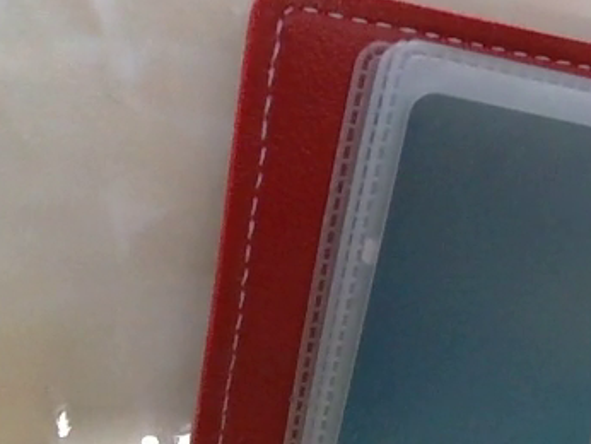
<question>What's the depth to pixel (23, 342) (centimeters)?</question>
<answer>Depth: 9.0 cm.</answer>
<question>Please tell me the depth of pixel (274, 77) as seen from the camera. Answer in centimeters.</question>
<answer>Roughly 8.4 cm.</answer>
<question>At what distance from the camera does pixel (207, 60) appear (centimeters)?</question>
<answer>8.4 cm, roughly.</answer>
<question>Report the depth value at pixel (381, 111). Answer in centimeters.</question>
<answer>I'd estimate 8.5 cm.</answer>
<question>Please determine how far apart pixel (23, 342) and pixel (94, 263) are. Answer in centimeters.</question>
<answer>It's about 1.4 cm.</answer>
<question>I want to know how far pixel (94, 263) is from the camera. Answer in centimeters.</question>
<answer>It's about 8.9 cm away.</answer>
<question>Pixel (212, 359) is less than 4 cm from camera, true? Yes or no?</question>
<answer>No</answer>
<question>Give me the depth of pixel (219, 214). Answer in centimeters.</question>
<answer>8.9 cm or so.</answer>
